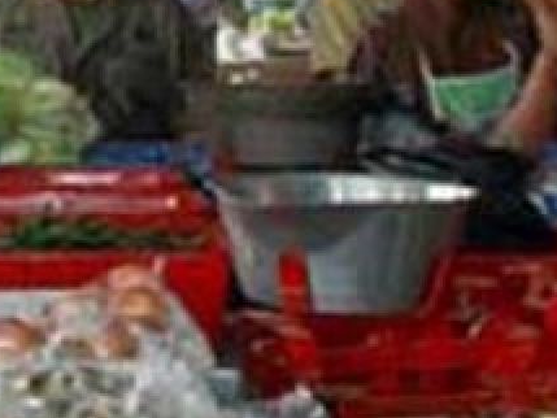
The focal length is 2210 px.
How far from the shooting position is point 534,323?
2.27 meters

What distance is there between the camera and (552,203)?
9.49 feet

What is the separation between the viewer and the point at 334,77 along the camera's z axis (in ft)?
14.3

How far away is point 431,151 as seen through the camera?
2.87 m

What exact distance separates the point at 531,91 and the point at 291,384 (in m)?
1.06

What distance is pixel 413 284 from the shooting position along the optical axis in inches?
92.2

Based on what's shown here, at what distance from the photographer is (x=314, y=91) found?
322 cm

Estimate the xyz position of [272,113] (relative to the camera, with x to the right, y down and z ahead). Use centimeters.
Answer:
(-1, -14, 323)

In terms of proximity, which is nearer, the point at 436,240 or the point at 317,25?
the point at 436,240

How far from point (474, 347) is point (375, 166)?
0.71m

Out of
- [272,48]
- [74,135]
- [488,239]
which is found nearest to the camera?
[488,239]

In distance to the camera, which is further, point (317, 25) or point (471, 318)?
point (317, 25)

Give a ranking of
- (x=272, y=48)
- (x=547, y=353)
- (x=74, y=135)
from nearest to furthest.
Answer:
(x=547, y=353), (x=74, y=135), (x=272, y=48)

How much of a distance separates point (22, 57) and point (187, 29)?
17.9 inches

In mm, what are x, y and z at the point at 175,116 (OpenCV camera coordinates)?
(-198, -180, 4281)

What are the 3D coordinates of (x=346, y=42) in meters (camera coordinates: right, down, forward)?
(0.16, -0.40, 5.37)

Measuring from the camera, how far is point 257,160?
126 inches

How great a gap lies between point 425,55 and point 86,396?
209 cm

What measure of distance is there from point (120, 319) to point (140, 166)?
4.16 ft

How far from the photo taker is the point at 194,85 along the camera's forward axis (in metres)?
3.99

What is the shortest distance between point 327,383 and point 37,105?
4.87 feet

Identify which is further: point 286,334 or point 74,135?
point 74,135

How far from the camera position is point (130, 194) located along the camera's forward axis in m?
3.02
